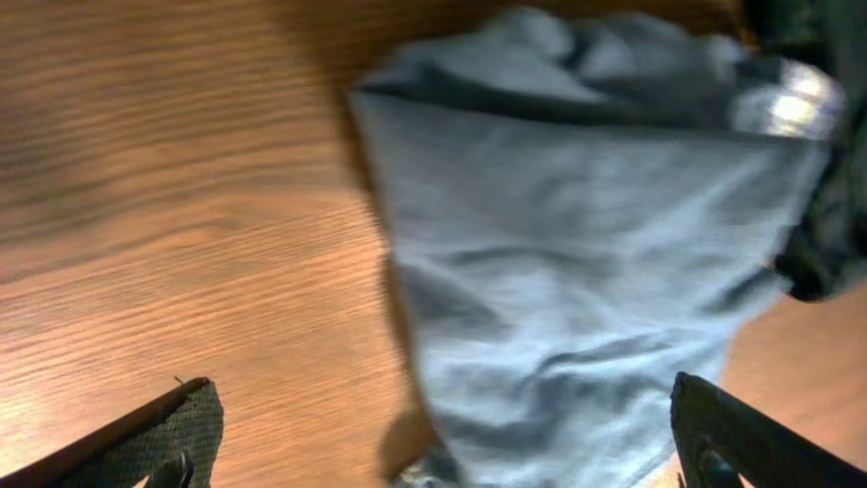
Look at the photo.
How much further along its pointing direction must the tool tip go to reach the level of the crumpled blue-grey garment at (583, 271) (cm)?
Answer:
Something like 5.4cm.
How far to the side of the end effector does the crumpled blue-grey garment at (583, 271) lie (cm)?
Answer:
Roughly 4.9cm to the right.
